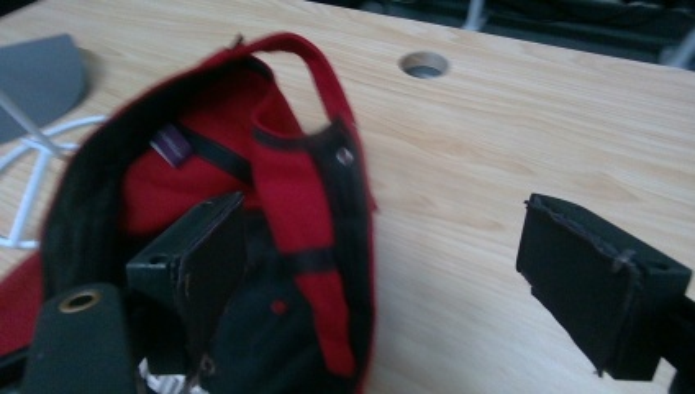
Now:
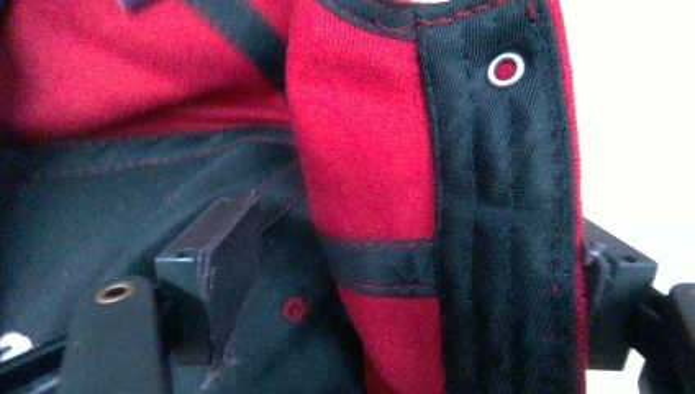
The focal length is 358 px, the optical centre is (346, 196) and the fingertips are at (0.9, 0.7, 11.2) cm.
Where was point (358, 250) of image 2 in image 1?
[299, 256]
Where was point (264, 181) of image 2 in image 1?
[253, 235]
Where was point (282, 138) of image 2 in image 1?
[260, 215]
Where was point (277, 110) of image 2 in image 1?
[255, 200]
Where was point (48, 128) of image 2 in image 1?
[142, 230]
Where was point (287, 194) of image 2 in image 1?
[266, 240]
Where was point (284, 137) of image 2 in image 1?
[260, 214]
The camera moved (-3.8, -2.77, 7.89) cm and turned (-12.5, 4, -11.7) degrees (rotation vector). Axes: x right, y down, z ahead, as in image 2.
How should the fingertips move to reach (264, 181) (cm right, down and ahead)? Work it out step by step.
Match in image 1: (253, 235)
Lens distortion: small
Without the rotation = (253, 235) rotated by (12.5, -4, 11.7) degrees = (227, 134)
Shift in y = 134 − 181 = -47 px
Pixels from centre = 134 − 196 = -62 px
Depth = (focal length × move down − pixels from centre × move ahead) ÷ shift = (358 × (-2.77) − (-62) × 7.89) ÷ (-47) = (-991.66 − (-489.18)) ÷ (-47) = -502.48 ÷ (-47) = 10.7 cm
Right of the camera = (x − centre x) × depth ÷ focal length = (264 − 346) × 10.7 ÷ 358 = -2.5 cm
Down from the camera = (y − centre y) × depth ÷ focal length = (181 − 196) × 10.7 ÷ 358 = -0.4 cm
Offset = (right, down, depth) − fingertips = (-2.5, -0.4, 10.7) − (0.9, 0.7, 11.2) = (-3.4, -1.1, -0.5) cm
Between the fingers? maybe
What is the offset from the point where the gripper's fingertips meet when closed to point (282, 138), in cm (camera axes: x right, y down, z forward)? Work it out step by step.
Match in image 1: (260, 215)
Lens distortion: small
Without the rotation = (260, 215) rotated by (12.5, -4, 11.7) degrees = (237, 115)
Shift in x = 237 − 282 = -45 px
Pixels from centre = 237 − 346 = -109 px
Depth = (focal length × move right − pixels from centre × move ahead) ÷ shift = (358 × (-3.8) − (-109) × 7.89) ÷ (-45) = (-1360.4 − (-860.01)) ÷ (-45) = -500.39 ÷ (-45) = 11.1 cm
Right of the camera = (x − centre x) × depth ÷ focal length = (282 − 346) × 11.1 ÷ 358 = -2.0 cm
Down from the camera = (y − centre y) × depth ÷ focal length = (138 − 196) × 11.1 ÷ 358 = -1.8 cm
Offset = (right, down, depth) − fingertips = (-2.0, -1.8, 11.1) − (0.9, 0.7, 11.2) = (-2.9, -2.5, -0.1) cm
Between the fingers? no
